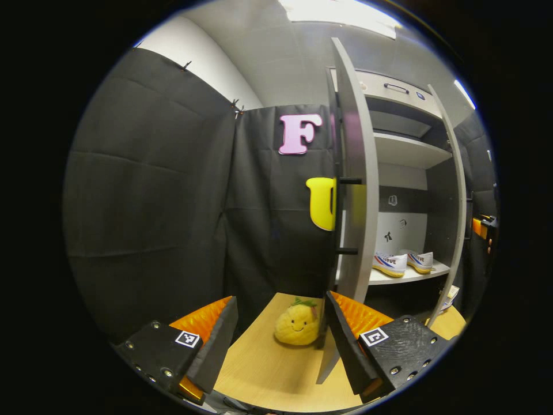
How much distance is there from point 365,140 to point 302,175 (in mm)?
979

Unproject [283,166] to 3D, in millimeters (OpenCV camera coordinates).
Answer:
(48, -314, 1202)

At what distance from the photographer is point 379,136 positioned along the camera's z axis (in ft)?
1.494

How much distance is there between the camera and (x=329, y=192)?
106.6 centimetres

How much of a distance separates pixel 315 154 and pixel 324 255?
2.436 feet

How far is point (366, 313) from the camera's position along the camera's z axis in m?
0.093

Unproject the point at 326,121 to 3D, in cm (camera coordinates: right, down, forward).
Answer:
(35.4, -69.2, 113.1)

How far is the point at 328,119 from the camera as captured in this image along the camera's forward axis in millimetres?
1128

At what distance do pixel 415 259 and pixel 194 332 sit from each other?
72.9cm

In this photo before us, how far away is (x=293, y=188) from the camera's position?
3.876ft

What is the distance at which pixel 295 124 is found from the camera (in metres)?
1.184

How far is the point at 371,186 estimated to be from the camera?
0.202 meters

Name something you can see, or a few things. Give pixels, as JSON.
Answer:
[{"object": "wooden floor", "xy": [262, 368]}, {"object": "yellow plush toy", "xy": [298, 325]}]

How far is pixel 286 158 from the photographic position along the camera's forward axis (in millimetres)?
1198
